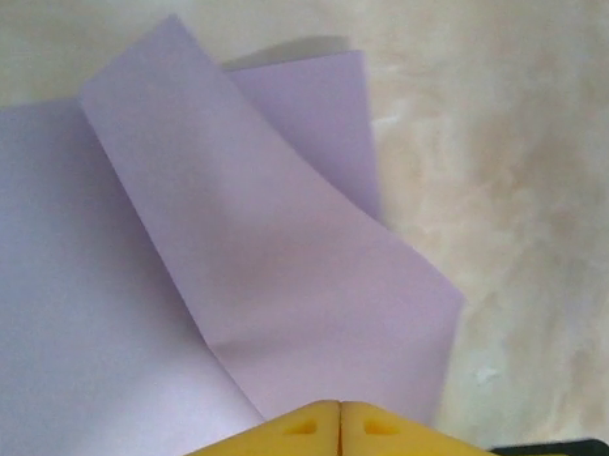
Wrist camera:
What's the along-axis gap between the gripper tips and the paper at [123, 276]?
1.3 centimetres

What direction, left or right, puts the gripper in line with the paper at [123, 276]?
left

